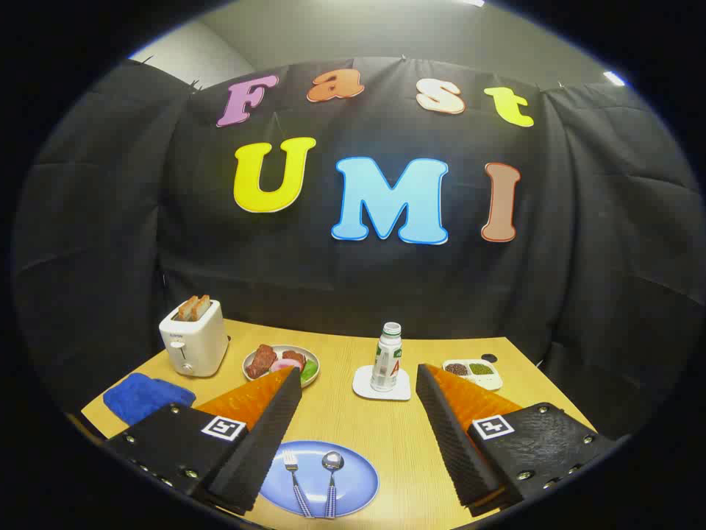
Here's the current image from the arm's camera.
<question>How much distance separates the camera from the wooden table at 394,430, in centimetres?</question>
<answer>35.5 cm.</answer>
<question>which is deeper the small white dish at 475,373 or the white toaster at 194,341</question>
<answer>The small white dish.</answer>
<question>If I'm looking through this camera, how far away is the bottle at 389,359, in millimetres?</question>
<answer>464 mm.</answer>
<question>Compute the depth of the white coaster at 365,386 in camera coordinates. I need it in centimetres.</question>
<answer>50.5 cm.</answer>
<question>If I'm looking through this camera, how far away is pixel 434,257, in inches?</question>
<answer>27.7 in.</answer>
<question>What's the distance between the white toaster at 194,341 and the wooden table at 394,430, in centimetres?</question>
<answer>47.4 cm.</answer>
